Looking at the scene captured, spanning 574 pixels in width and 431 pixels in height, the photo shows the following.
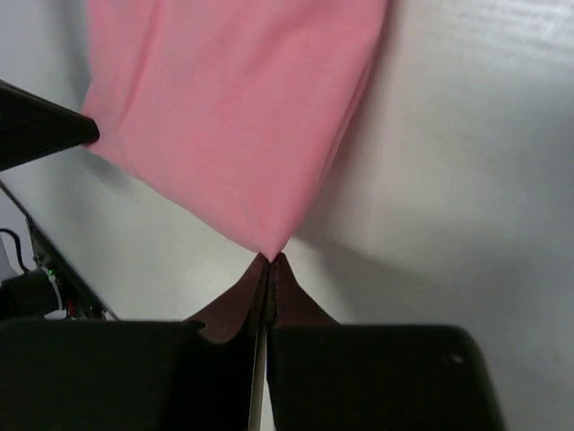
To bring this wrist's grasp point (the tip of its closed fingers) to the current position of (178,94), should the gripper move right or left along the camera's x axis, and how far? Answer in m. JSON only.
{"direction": "left", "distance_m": 0.053}

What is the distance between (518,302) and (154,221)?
245mm

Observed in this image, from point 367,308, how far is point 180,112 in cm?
14.2

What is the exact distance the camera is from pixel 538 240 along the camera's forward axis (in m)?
0.114

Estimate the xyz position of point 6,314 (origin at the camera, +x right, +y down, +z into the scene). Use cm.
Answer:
(-34.1, 11.4, 42.1)

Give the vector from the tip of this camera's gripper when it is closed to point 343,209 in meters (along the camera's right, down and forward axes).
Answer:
(0.032, -0.022, 0.011)

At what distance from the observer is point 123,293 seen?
0.368 m

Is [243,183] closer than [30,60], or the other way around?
[243,183]

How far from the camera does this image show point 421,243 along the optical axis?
0.141 meters

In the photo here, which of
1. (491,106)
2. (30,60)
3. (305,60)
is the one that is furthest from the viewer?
(30,60)

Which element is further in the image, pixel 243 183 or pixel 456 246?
pixel 243 183

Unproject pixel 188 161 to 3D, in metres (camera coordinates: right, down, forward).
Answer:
(-0.055, -0.033, 0.196)

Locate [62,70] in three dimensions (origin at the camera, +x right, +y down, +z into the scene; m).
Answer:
(-0.203, -0.135, 0.312)

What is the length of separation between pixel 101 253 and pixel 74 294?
0.128 m

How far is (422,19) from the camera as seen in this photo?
118mm

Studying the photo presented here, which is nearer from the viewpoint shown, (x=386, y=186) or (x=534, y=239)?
(x=534, y=239)

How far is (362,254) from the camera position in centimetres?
16.1

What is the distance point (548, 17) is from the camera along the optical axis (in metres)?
0.098

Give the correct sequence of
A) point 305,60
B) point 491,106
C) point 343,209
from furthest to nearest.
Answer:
point 343,209 → point 305,60 → point 491,106

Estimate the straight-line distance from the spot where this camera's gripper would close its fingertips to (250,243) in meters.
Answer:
0.018

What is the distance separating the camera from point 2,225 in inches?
25.29

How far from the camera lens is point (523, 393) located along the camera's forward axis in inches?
5.17

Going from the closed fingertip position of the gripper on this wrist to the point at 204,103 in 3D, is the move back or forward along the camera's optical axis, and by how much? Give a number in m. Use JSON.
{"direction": "forward", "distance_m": 0.029}

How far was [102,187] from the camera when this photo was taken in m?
0.326

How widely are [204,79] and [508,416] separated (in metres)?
0.200

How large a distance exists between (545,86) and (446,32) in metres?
0.035

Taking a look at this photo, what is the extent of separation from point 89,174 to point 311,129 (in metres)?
0.282
